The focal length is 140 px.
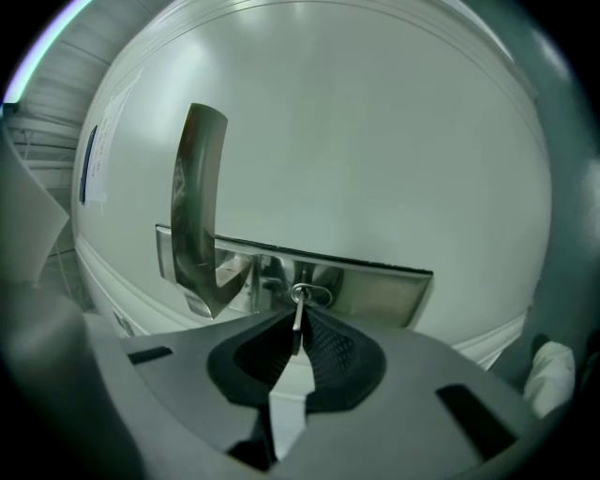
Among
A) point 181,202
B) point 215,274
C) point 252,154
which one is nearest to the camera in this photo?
point 181,202

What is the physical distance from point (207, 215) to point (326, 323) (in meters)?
0.095

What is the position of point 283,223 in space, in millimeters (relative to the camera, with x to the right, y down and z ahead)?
(-15, -13, 123)

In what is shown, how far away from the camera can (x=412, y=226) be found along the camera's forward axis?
11.3cm

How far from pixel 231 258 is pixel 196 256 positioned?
0.165ft

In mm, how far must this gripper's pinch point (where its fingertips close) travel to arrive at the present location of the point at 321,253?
49

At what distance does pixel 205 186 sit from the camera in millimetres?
66

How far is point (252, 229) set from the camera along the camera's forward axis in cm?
12.5

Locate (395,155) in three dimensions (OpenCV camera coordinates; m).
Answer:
(0.087, -0.076, 0.104)

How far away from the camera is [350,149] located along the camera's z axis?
0.108m

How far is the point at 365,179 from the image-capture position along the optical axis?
0.111m

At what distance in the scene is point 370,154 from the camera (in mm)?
107

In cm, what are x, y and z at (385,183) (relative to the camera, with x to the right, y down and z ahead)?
(7.5, -4.9, 11.0)

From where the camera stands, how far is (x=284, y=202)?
12.0 cm

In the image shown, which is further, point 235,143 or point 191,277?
point 235,143

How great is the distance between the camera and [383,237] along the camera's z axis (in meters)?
0.117

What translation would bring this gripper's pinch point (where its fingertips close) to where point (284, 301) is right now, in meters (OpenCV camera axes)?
(-0.008, 0.006, 0.019)

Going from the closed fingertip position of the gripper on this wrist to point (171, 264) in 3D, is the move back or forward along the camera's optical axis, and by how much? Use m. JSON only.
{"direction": "forward", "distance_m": 0.029}

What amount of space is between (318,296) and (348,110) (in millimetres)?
176

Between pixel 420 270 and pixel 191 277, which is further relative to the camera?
pixel 420 270

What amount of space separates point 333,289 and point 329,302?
0.047 feet

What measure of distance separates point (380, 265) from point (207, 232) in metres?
0.138

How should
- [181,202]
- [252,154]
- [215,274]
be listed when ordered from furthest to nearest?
[252,154] > [215,274] > [181,202]

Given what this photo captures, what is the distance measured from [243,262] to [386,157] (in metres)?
0.159

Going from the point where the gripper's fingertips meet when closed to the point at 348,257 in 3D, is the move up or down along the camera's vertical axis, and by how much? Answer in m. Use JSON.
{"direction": "up", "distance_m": 0.036}

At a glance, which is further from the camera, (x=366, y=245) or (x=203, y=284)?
(x=366, y=245)

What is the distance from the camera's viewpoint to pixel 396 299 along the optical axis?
119mm
